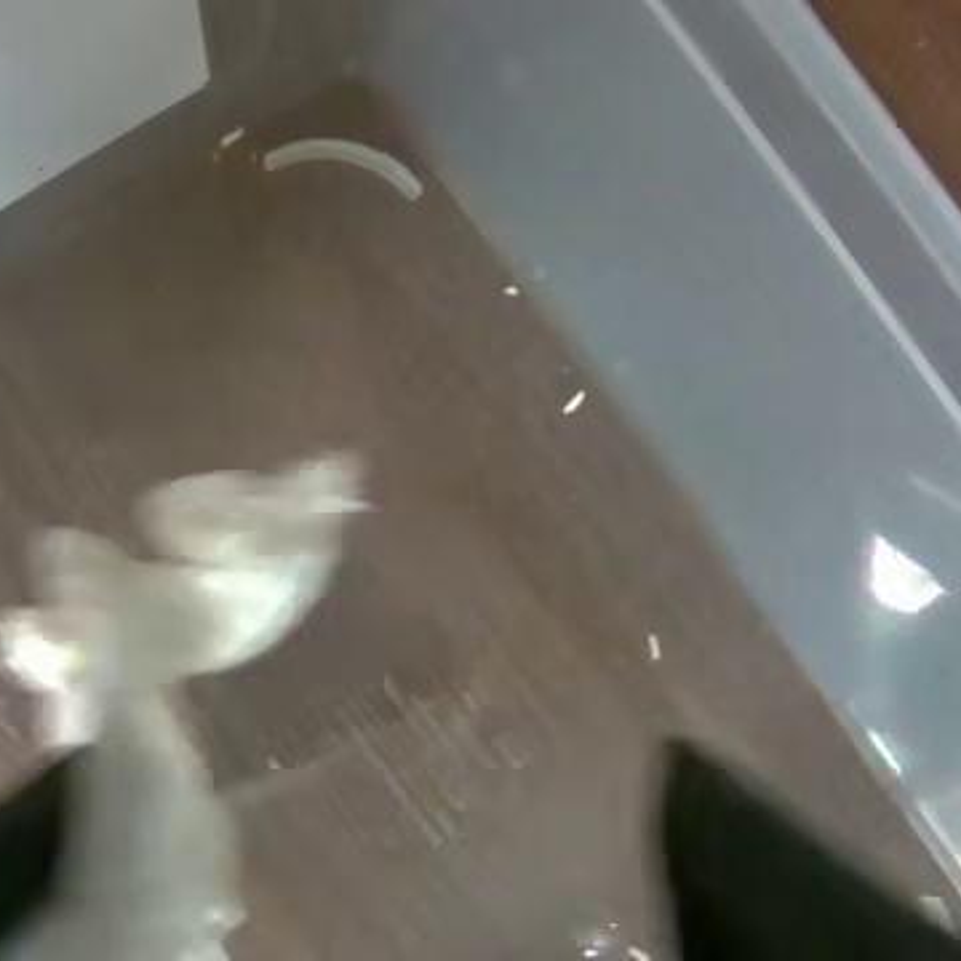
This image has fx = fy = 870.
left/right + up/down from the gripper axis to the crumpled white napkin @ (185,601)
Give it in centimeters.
4.5 to the left, 4.0 down
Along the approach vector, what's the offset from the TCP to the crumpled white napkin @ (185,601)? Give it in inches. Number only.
3.8
